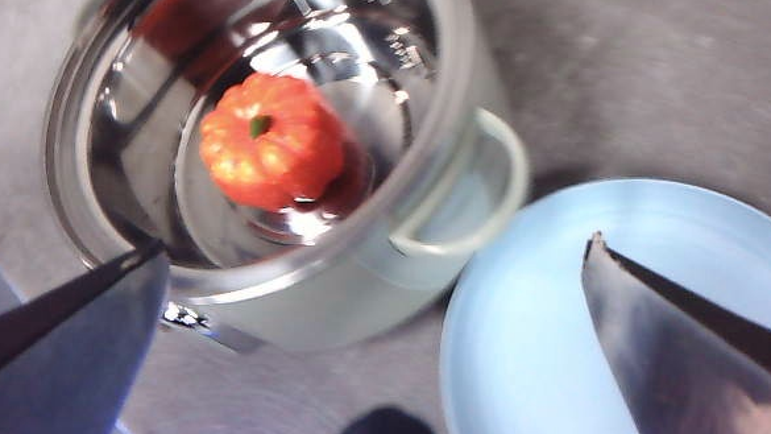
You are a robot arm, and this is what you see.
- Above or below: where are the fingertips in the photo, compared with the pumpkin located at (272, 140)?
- Below.
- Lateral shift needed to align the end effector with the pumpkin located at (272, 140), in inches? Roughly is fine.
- Left: 2 in.
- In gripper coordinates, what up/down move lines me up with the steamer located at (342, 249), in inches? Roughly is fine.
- Down: 2 in.
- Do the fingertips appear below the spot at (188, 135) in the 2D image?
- Yes.
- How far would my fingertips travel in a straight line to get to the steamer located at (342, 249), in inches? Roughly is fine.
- 4 in.
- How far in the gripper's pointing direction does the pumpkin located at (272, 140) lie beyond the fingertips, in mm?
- 180 mm.
